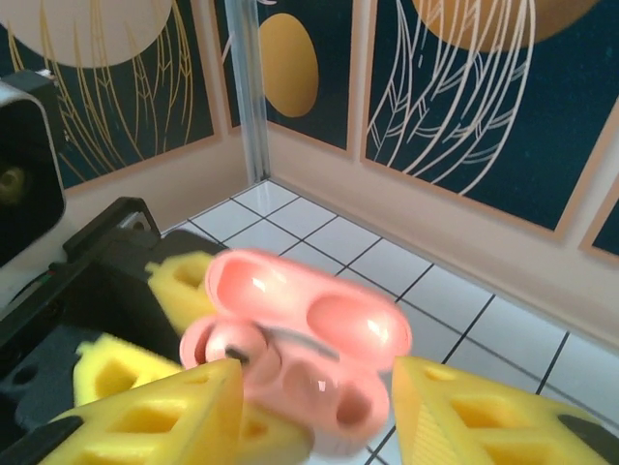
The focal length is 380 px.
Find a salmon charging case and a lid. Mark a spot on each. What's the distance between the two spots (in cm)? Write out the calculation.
Salmon charging case: at (312, 336), depth ~ 10.8 cm
Lid: at (267, 290), depth ~ 11.2 cm
Gap in the image plane ~ 1.8 cm
Depth gap = 11.2 - 10.8 = 0.4 cm
Distance = sqrt(gap in the image plane**2 + depth gap**2) = sqrt(1.8**2 + 0.4**2) = 1.8 cm
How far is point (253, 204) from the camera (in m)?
0.76
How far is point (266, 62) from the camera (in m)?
0.73
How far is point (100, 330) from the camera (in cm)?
13.1
